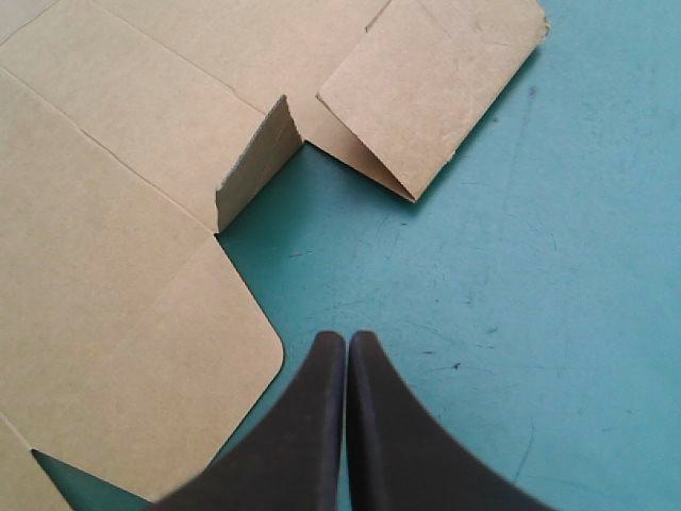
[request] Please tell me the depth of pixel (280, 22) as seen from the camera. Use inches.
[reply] 18in
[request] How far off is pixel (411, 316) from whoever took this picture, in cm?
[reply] 35cm
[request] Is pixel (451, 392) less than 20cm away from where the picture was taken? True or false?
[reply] false
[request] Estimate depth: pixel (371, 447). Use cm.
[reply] 7cm
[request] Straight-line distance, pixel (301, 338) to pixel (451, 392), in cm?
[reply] 10cm
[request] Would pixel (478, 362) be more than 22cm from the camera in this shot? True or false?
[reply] true
